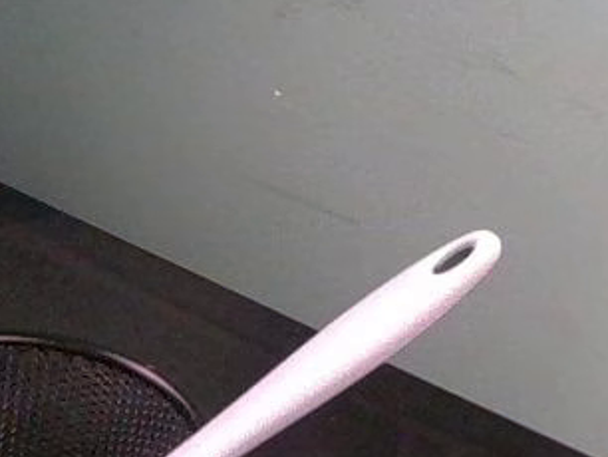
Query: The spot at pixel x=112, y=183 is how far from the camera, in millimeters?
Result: It's 876 millimeters away.
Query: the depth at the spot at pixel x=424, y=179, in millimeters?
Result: About 731 millimeters from the camera.
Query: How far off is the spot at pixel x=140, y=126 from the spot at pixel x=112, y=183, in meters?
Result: 0.076 meters or so.
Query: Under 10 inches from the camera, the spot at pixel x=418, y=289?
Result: yes
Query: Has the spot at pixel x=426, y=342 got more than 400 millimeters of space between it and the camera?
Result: yes
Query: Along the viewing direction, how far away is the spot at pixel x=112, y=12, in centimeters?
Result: The depth is 81.8 centimeters.
